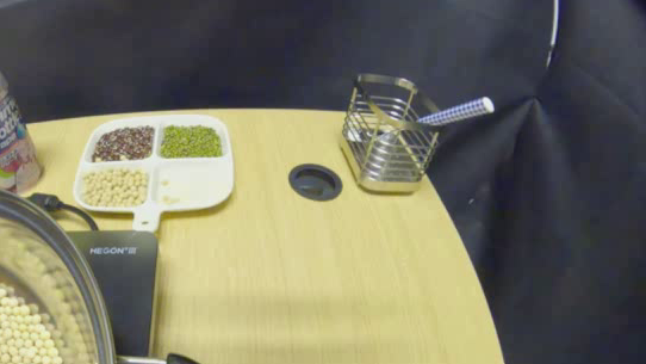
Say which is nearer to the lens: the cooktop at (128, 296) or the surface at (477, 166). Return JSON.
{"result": "cooktop at (128, 296)"}
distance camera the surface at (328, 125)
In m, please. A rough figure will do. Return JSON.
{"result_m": 0.47}
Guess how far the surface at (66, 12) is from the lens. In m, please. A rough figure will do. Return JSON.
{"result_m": 0.39}
